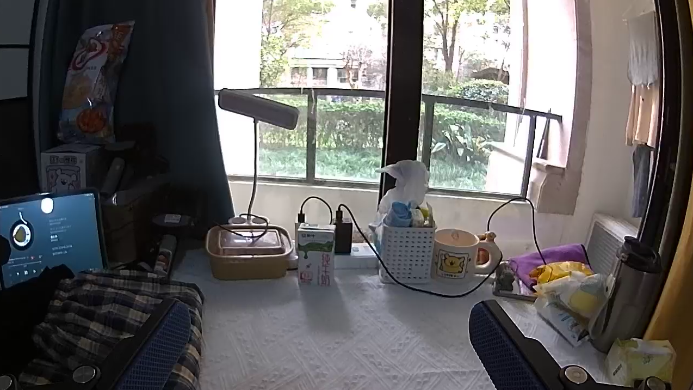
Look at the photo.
Q1. Of the right or left border of the picture, which does the tablet sit nearer to?
a) left b) right
A1. a) left

Q2. Where would you grab the tablet, its left or right side, to pull it out toward the nearest side edge of the image?
a) right b) left
A2. b) left

